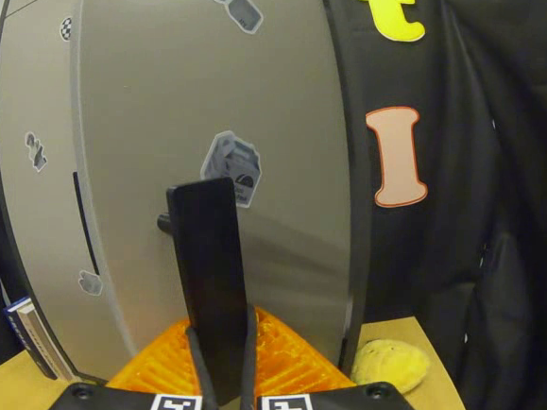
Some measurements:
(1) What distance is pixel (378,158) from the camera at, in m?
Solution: approximately 0.861 m
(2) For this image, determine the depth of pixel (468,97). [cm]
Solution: approximately 77.3 cm
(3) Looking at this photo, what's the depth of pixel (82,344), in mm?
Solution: approximately 408 mm
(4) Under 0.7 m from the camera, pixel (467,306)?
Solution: no
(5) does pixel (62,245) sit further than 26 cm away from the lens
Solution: yes
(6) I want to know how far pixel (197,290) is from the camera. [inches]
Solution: approximately 5.2 in
